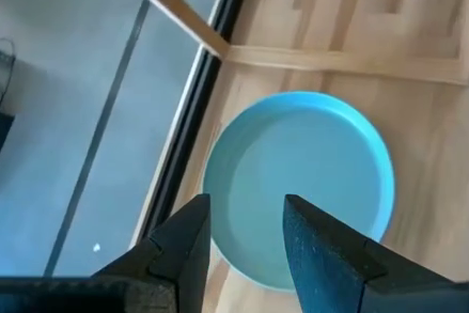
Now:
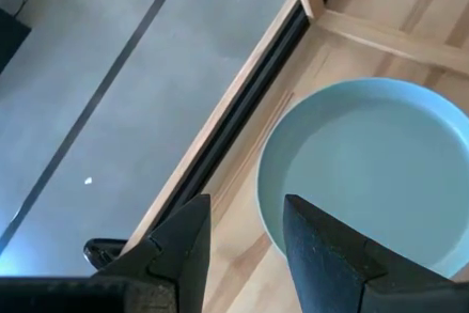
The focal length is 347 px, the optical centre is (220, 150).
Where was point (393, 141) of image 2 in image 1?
[307, 144]
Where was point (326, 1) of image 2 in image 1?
[229, 39]
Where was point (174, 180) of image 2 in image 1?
[139, 226]
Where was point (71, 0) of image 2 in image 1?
[44, 81]
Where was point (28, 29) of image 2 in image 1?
[11, 118]
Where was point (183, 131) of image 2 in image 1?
hidden
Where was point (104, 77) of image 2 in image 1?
[89, 144]
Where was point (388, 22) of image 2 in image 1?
[282, 44]
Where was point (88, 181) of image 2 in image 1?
[96, 247]
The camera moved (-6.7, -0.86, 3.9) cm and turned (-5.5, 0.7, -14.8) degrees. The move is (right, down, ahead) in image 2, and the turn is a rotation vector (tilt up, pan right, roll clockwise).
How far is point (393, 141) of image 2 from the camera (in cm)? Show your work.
Same point in image 1: (307, 144)
Lens distortion: small
Without the rotation = (307, 144) rotated by (5.5, -0.7, 14.8) degrees = (306, 133)
Parallax in x = 306 - 393 = -87 px
Pixels from centre = 306 - 220 = 86 px
Depth = (focal length * move right - pixels from centre * move ahead) / parallax = (347 * (-6.7) - 86 * 3.9) / (-87) = (-2324.9 - 335.4) / (-87) = -2660.3 / (-87) = 30.6 cm
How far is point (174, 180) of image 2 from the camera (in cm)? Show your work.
Same point in image 1: (139, 226)
Lens distortion: small
Without the rotation = (139, 226) rotated by (5.5, -0.7, 14.8) degrees = (123, 169)
Parallax in x = 123 - 174 = -51 px
Pixels from centre = 123 - 220 = -97 px
Depth = (focal length * move right - pixels from centre * move ahead) / parallax = (347 * (-6.7) - (-97) * 3.9) / (-51) = (-2324.9 - (-378.3)) / (-51) = -1946.6 / (-51) = 38.2 cm
